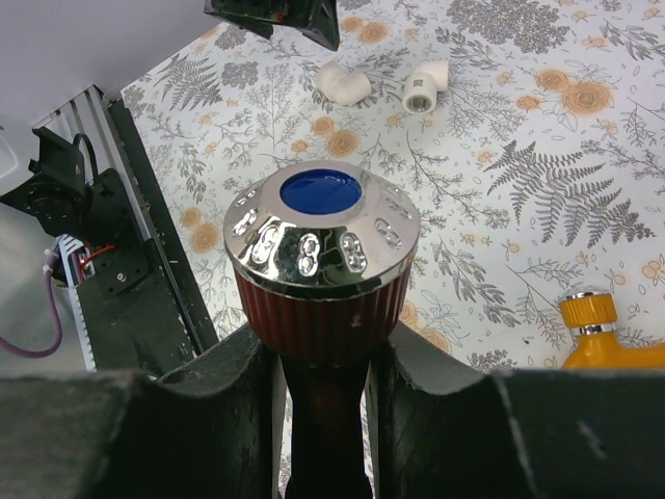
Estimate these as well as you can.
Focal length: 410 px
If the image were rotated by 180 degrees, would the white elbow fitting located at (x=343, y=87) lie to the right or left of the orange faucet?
Right
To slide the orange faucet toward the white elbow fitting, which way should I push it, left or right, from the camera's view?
Left
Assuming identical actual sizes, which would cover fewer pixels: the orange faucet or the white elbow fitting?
The white elbow fitting
